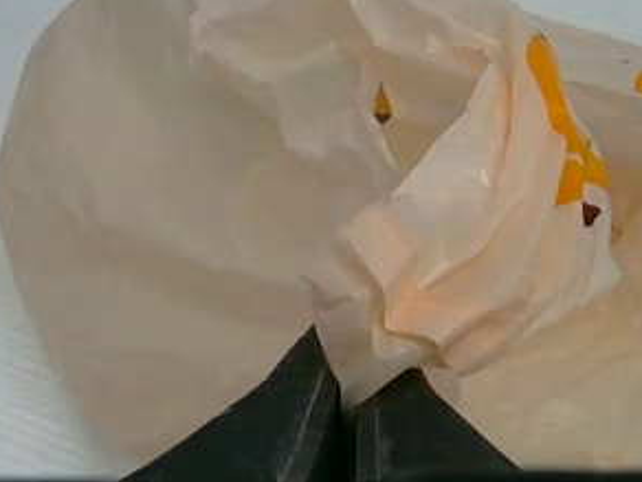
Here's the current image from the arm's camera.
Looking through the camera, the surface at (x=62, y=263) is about 35.9 cm away.
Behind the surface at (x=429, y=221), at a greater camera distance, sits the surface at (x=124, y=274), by 23.0 cm.
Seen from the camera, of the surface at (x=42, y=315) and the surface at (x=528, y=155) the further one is the surface at (x=42, y=315).
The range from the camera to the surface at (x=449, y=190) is 11.7 cm.
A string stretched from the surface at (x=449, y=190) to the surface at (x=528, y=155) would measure 1.4 cm.
